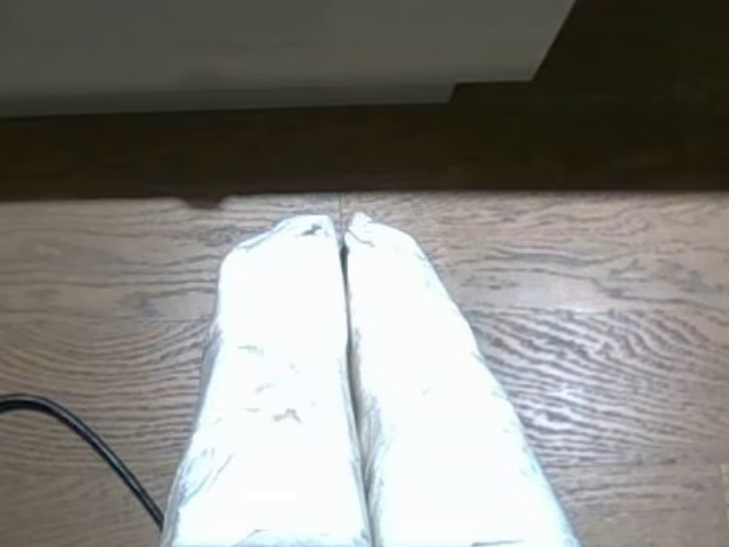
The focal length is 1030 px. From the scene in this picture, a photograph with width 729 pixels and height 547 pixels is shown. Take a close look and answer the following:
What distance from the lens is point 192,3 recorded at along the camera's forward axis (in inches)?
27.65

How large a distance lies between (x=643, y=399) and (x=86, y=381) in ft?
1.511

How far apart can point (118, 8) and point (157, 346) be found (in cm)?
28.9

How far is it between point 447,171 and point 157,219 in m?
0.257

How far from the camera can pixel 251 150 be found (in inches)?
35.82

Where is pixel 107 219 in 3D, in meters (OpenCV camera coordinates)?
(-0.227, -0.047, 0.882)

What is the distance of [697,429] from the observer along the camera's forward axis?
0.867 metres

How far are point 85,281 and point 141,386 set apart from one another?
10.5cm

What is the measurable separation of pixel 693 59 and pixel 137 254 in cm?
52.5

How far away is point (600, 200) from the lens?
919 millimetres

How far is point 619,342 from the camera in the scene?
0.884 metres

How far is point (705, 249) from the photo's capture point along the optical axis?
2.995 feet

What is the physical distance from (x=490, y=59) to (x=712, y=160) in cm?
24.7

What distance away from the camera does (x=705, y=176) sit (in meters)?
0.933

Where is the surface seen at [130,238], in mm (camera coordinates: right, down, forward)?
(-206, -30, 879)

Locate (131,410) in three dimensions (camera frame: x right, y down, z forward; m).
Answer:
(-0.196, 0.114, 0.837)

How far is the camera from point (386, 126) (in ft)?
3.034

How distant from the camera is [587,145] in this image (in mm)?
933
